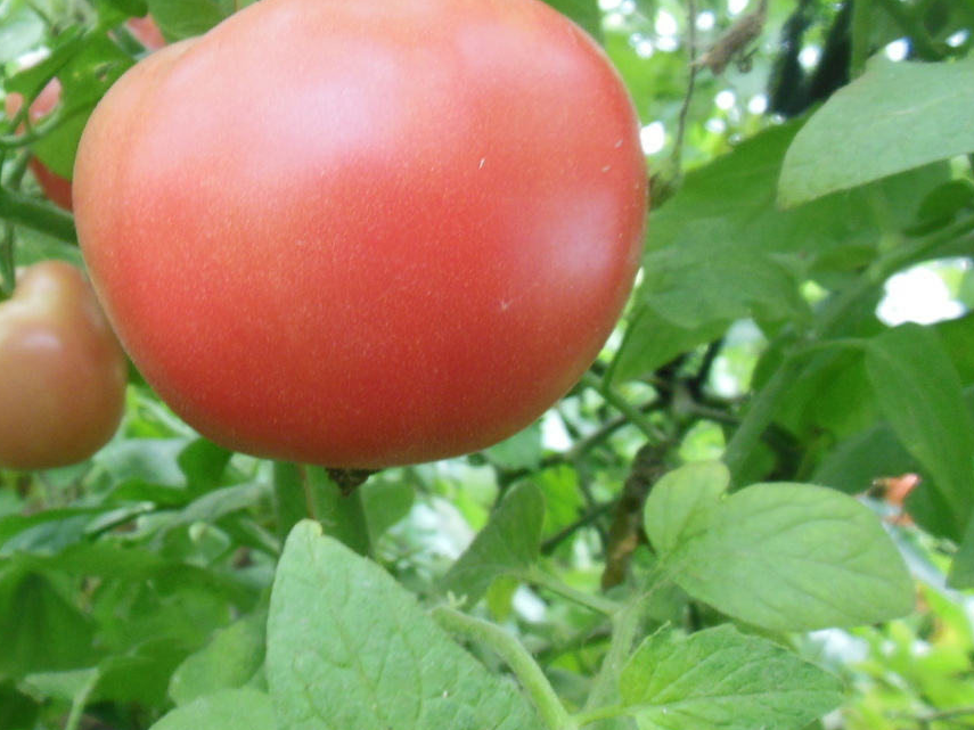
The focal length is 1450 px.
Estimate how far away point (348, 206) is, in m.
0.20
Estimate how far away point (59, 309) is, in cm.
36.6
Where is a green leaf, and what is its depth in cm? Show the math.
Pixel: (783, 556)
Opposite edges: (648, 528), (910, 583)
Span in pixels = sqrt((910 - 648)^2 + (583 - 528)^2) = 268 px
Actual span ≈ 4.0 cm
Depth = focal length * actual span / span in pixels = 1450 * 4.0 / 268 = 21.6 cm
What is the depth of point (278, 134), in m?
0.21
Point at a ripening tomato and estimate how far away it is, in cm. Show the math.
Pixel: (366, 219)
Opposite edges: (90, 268), (644, 170)
Span in pixels = sqrt((644 - 90)^2 + (268 - 170)^2) = 563 px
Actual span ≈ 8.2 cm
Depth = focal length * actual span / span in pixels = 1450 * 8.2 / 563 = 21.1 cm
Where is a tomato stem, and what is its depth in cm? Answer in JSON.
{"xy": [541, 700], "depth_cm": 18.7}
